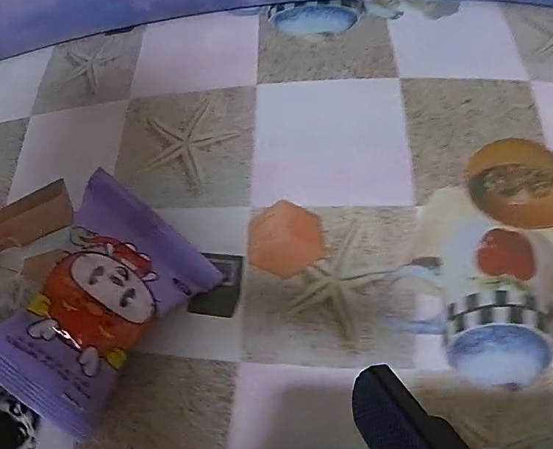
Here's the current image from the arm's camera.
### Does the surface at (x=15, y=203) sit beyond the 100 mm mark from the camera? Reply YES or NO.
YES

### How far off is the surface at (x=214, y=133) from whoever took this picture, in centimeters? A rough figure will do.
20 cm

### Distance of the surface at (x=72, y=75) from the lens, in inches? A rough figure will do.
9 in

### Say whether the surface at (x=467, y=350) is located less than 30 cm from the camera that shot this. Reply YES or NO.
YES

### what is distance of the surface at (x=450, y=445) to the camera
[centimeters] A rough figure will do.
8 cm

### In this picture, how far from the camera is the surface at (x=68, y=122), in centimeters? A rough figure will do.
22 cm

